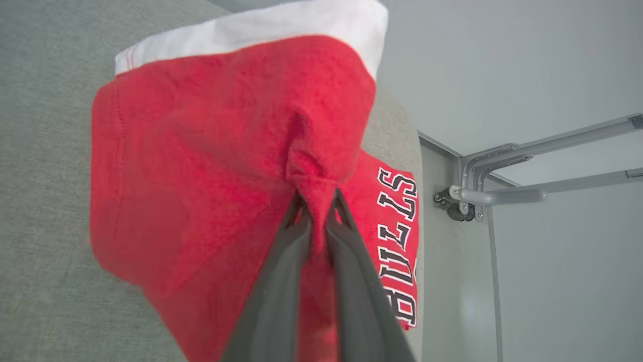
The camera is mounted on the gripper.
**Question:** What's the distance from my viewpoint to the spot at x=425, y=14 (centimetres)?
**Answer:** The camera is 43.0 centimetres from the spot at x=425, y=14.

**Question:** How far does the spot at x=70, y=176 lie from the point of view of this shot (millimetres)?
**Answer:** It's 145 millimetres away.

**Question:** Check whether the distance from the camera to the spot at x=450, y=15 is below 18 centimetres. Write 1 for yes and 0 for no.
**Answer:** 0

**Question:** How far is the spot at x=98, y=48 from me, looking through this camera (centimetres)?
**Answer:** Estimated at 17.0 centimetres.

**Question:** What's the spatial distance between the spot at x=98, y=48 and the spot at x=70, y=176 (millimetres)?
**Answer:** Straight line: 96 millimetres.

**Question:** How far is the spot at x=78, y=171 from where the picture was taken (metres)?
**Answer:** Roughly 0.148 metres.

